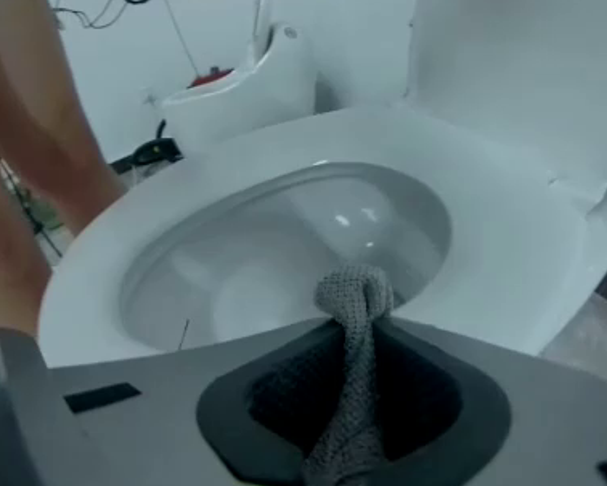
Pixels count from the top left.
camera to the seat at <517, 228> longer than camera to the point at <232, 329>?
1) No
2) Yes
1
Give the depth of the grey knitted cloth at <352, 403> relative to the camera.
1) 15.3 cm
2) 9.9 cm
2
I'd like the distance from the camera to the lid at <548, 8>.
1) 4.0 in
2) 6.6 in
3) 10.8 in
1
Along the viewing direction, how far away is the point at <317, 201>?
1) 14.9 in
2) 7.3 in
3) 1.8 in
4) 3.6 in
1
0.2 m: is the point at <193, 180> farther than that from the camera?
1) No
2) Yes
2
